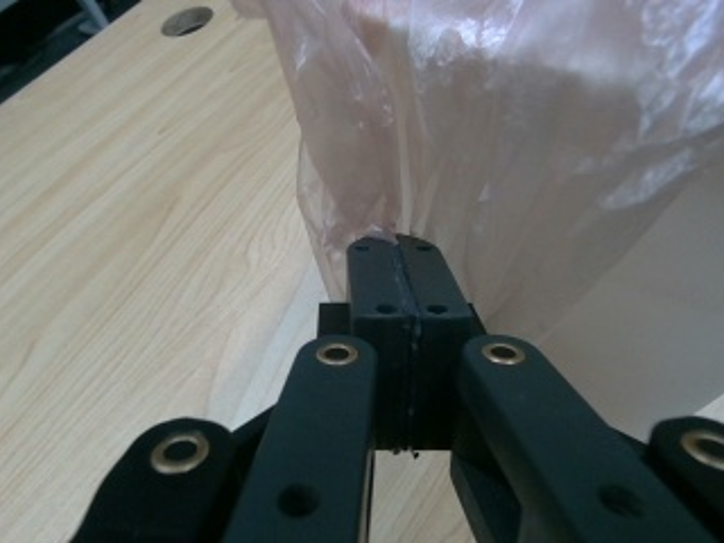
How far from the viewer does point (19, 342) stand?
0.257 meters

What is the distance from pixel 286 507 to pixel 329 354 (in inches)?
1.13

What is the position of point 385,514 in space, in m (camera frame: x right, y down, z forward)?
(0.009, 0.090, 0.182)

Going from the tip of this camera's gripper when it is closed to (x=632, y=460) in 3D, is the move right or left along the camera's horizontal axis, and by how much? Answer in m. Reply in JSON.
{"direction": "right", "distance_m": 0.024}

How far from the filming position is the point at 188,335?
0.792ft

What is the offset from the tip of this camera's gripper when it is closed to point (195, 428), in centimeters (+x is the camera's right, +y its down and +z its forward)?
(-2.9, 1.3, -5.0)

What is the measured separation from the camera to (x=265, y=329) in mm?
236

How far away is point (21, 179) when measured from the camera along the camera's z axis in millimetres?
341

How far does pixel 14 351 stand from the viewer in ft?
0.834

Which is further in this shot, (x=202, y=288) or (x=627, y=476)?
(x=202, y=288)

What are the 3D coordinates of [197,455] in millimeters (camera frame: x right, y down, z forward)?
(-20, 23, 60)

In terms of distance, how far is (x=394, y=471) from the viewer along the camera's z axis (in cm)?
18.9

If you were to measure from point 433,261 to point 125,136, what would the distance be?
314mm

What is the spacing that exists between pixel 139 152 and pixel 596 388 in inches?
12.27

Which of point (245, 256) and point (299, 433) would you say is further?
point (245, 256)

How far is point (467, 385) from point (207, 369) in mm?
180

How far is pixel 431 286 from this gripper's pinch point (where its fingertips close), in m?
0.019

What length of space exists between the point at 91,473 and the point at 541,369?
0.695 feet

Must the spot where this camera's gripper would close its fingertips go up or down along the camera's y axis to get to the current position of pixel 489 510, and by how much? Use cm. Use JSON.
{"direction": "down", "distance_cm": 2.7}

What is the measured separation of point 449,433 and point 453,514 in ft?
0.348

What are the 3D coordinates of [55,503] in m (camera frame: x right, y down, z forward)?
(-0.131, 0.099, 0.205)

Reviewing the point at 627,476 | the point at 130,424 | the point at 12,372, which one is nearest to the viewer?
the point at 627,476

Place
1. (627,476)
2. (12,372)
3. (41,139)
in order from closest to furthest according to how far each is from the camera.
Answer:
(627,476)
(12,372)
(41,139)

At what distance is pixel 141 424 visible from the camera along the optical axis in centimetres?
21.9

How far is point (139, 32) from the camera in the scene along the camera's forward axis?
0.441 metres

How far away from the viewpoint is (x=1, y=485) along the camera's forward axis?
0.698ft

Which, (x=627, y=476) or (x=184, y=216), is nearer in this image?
(x=627, y=476)
